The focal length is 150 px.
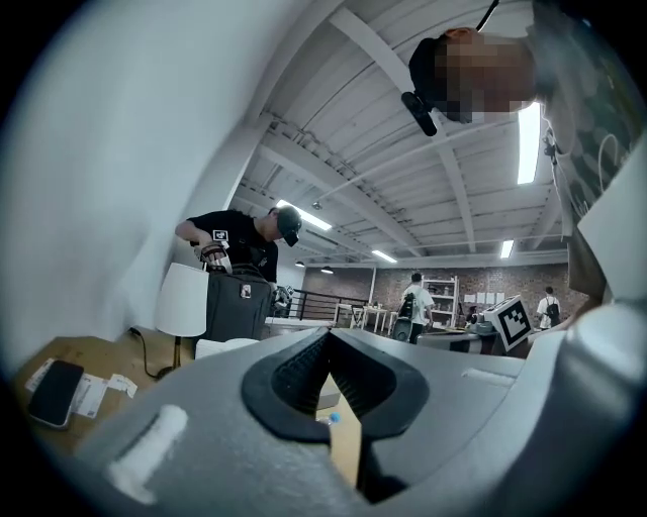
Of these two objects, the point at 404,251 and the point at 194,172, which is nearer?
the point at 194,172

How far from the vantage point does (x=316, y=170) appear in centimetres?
208.9

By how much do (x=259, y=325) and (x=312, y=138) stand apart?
2235 mm

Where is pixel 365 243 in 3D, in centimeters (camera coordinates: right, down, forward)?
(144.7, -37.9, 541.4)

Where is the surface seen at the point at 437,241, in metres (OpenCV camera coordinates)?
(3.316, -0.369, 3.931)

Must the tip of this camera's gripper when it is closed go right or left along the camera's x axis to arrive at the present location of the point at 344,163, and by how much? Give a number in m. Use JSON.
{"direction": "right", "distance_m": 0.279}

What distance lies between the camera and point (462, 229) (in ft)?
9.581

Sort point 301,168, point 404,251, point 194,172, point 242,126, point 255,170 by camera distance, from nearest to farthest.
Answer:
point 194,172 → point 242,126 → point 301,168 → point 255,170 → point 404,251

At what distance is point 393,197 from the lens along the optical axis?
2.690 meters

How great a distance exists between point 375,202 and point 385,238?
198.1 centimetres

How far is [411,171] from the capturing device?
76.76 inches

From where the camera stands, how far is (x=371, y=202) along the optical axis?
112.29 inches

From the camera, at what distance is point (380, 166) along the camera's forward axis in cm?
156.8

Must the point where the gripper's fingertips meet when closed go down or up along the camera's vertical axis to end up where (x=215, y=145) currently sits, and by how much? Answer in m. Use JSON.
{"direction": "up", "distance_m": 0.905}

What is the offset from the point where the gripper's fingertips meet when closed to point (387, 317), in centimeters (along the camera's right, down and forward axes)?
(216.6, 217.3, 478.1)

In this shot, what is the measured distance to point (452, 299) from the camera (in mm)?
3396

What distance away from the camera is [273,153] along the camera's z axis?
172.9 cm

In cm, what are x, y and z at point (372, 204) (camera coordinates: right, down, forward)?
(93.2, -99.2, 287.4)

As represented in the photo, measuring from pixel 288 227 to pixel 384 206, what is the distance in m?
2.837

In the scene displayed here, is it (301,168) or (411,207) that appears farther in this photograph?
(411,207)

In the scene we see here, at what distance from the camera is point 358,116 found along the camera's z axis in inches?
53.64

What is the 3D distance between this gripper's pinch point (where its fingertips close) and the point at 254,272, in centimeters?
65.3

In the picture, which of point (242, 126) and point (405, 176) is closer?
point (242, 126)

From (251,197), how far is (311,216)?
1795 millimetres

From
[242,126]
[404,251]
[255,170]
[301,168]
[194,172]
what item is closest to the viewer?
[194,172]

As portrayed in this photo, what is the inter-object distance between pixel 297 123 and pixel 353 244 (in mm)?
3987

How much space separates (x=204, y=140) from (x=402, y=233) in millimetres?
3988
